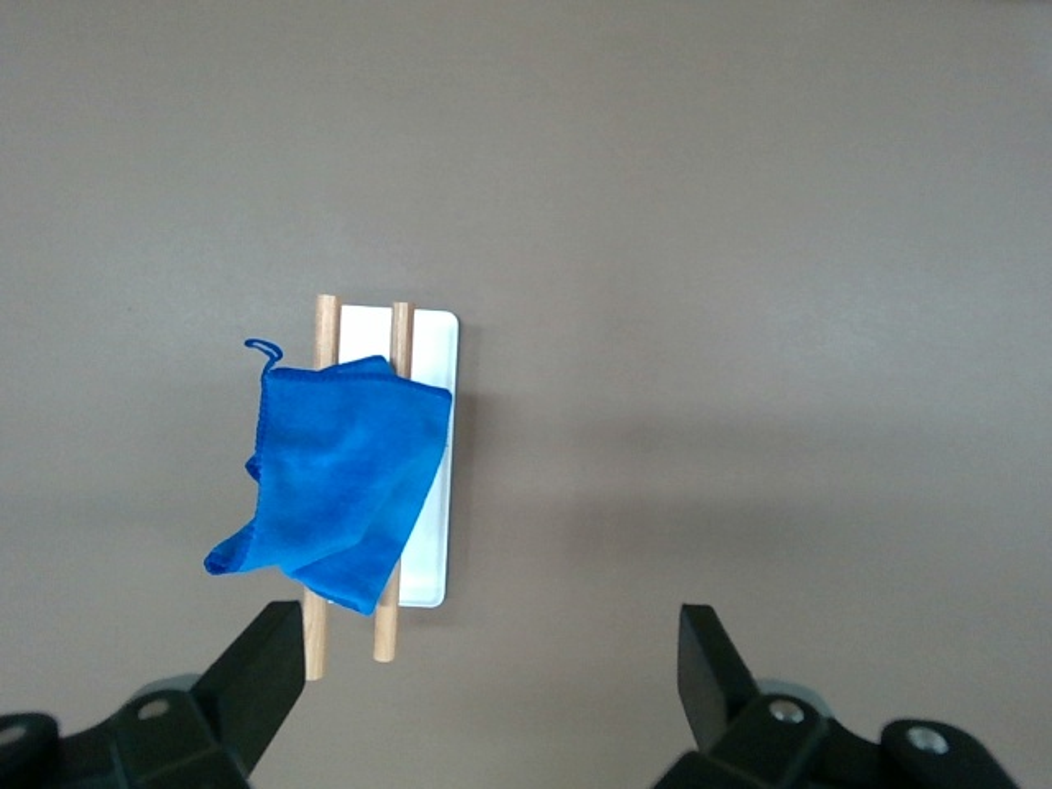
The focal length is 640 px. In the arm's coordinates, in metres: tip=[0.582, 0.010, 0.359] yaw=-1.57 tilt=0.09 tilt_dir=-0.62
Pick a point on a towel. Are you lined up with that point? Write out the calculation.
Towel: pixel (337, 469)
Spot straight below the gripper: (496, 471)
Error right in the image ≈ -0.087 m
Error up in the image ≈ 0.024 m
Image right, in the arm's axes = (cos(yaw), sin(yaw)) = (cos(-1.57), sin(-1.57)) = (0.001, -1.000)
Image up, in the arm's axes = (-sin(yaw), cos(yaw)) = (1.000, 0.001)
Move = error right * image right + error up * image up = -0.087 * (0.001, -1.000) + 0.024 * (1.000, 0.001) = (0.024, 0.087) m
Target = tip + move = (0.582, 0.010) + (0.024, 0.087) = (0.606, 0.097) m
Distance to move = sqrt(0.024^2 + 0.087^2) = 0.090 m
Lined up (within 0.02 m)? 0.090 >= 0.02, so no
